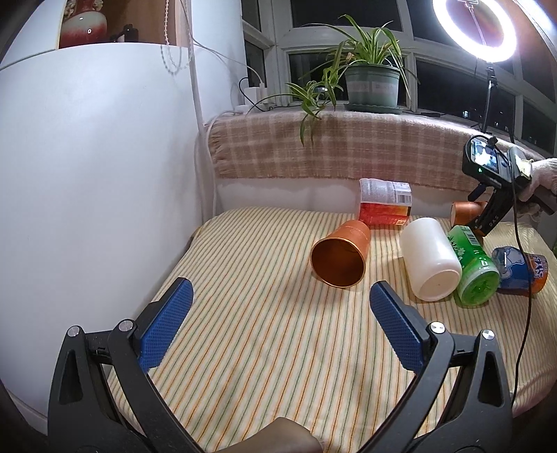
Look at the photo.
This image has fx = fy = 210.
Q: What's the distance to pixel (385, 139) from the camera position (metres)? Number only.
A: 0.345
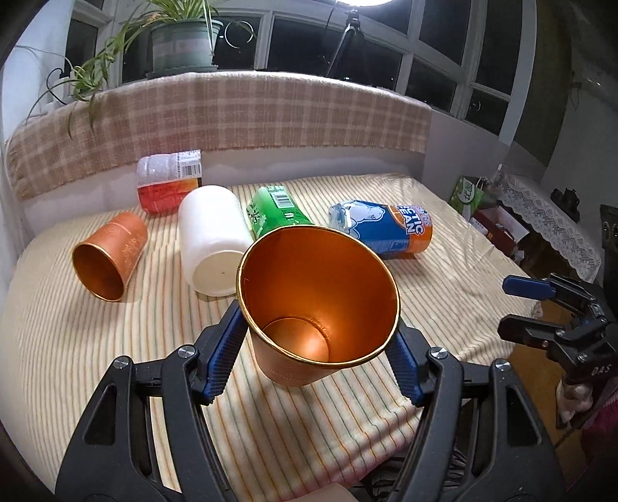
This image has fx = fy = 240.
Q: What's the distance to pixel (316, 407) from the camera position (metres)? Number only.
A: 0.149
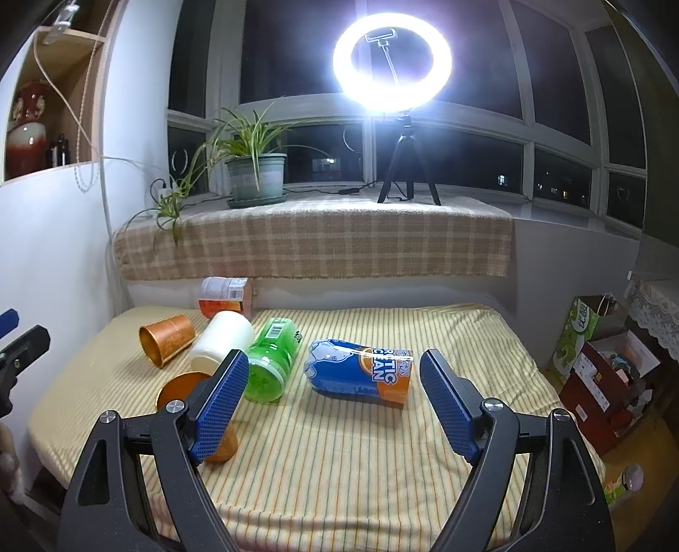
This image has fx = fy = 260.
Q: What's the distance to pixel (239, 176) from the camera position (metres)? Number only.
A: 0.523
